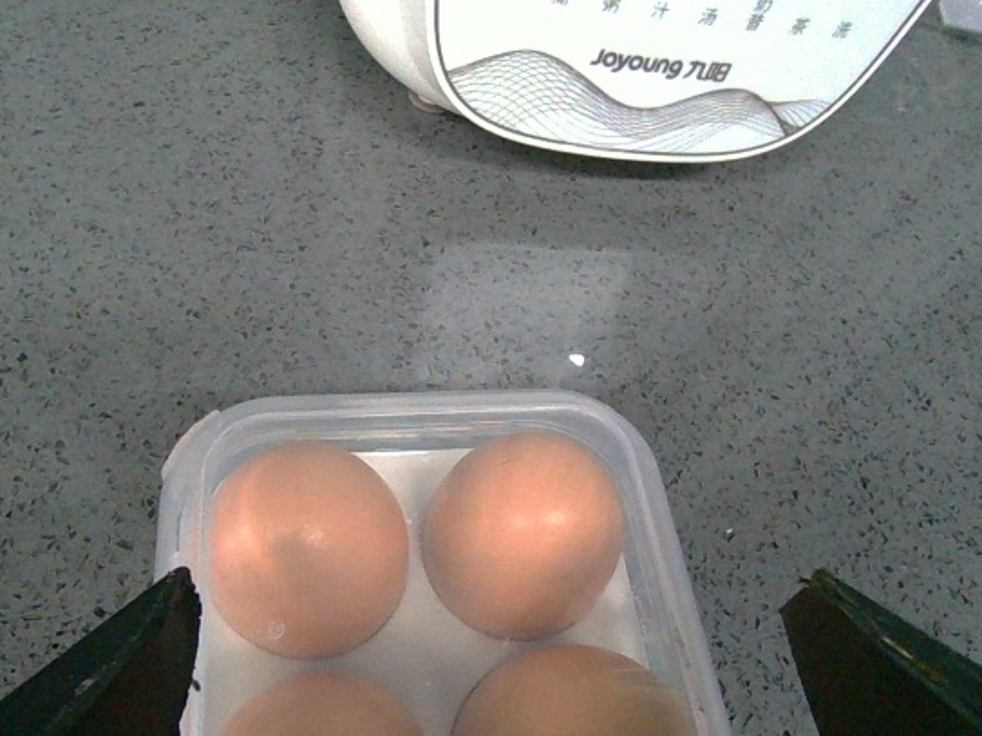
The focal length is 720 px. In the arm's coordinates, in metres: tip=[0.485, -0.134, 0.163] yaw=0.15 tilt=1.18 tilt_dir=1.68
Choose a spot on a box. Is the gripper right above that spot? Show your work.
Box: at (425, 655)
Going straight down, the gripper lands at: (439, 717)
Offset right in the image ≈ -0.002 m
Offset up in the image ≈ 0.012 m
Image right, in the arm's axes = (cos(yaw), sin(yaw)) = (cos(0.15), sin(0.15)) = (0.989, 0.149)
Image up, in the arm's axes = (-sin(yaw), cos(yaw)) = (-0.149, 0.989)
Move = offset right · image right + offset up · image up = -0.002 · (0.989, 0.149) + 0.012 · (-0.149, 0.989) = (-0.004, 0.012) m
New position = tip + move = (0.485, -0.134) + (-0.004, 0.012) = (0.481, -0.122) m
Length of the move = √((-0.004)² + 0.012²) = 0.013 m
Lined up (within 0.02 m)? 0.013 < 0.02, so yes
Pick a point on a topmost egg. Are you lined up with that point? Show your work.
Topmost egg: at (523, 537)
Going straight down, the gripper lands at: (439, 717)
Offset right in the image ≈ 0.013 m
Offset up in the image ≈ 0.026 m
Image right, in the arm's axes = (cos(yaw), sin(yaw)) = (cos(0.15), sin(0.15)) = (0.989, 0.149)
Image up, in the arm's axes = (-sin(yaw), cos(yaw)) = (-0.149, 0.989)
Move = offset right · image right + offset up · image up = 0.013 · (0.989, 0.149) + 0.026 · (-0.149, 0.989) = (0.009, 0.028) m
New position = tip + move = (0.485, -0.134) + (0.009, 0.028) = (0.494, -0.106) m
Length of the move = √(0.009² + 0.028²) = 0.029 m
Lined up (within 0.02 m)? 0.029 ≥ 0.02, so no
